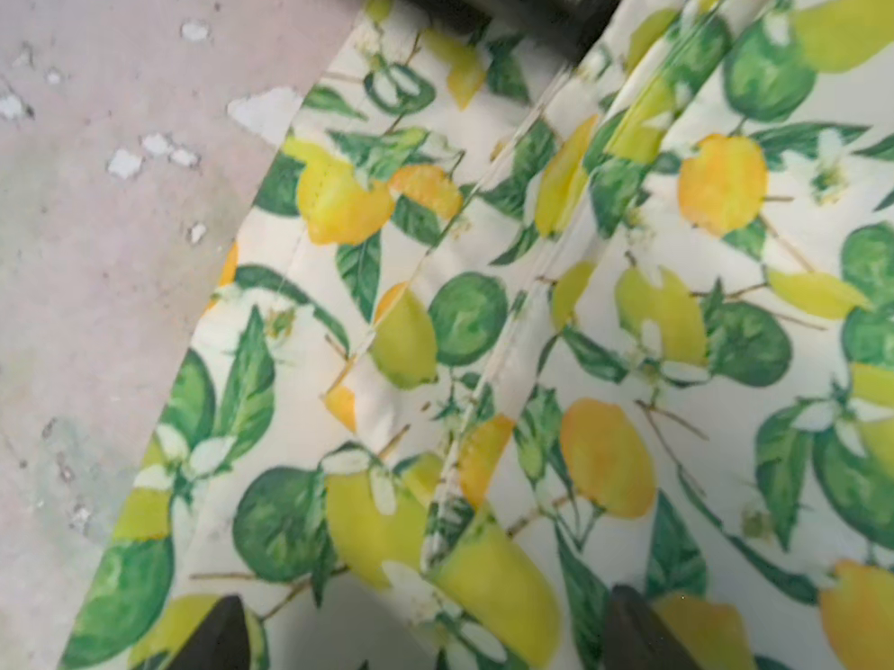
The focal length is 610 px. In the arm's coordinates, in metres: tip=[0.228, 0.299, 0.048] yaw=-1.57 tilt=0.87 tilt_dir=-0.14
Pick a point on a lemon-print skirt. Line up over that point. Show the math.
Lemon-print skirt: pixel (682, 318)
Where the gripper would land: (389, 604)
Error right in the picture ≈ 0.062 m
Error up in the picture ≈ 0.052 m
Picture right, in the arm's axes = (cos(yaw), sin(yaw)) = (cos(-1.57), sin(-1.57)) = (0.001, -1.000)
Picture up, in the arm's axes = (-sin(yaw), cos(yaw)) = (1.000, 0.001)
Move = error right * picture right + error up * picture up = 0.062 * (0.001, -1.000) + 0.052 * (1.000, 0.001) = (0.052, -0.062) m
Goal = tip + move = (0.228, 0.299) + (0.052, -0.062) = (0.280, 0.237) m
Distance to move = sqrt(0.052^2 + (-0.062)^2) = 0.081 m
Lined up already (within 0.02 m)? 0.081 >= 0.02, so no
